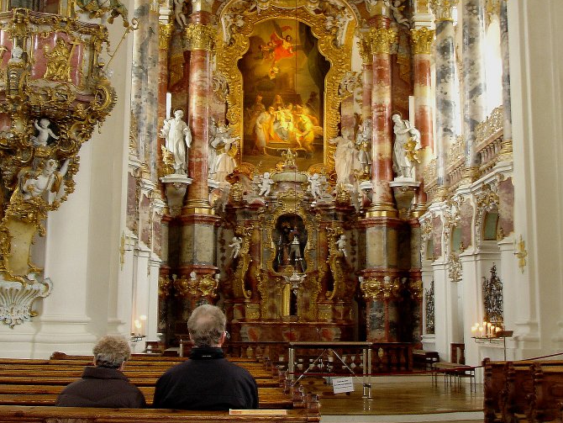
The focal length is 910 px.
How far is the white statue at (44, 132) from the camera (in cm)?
922.7
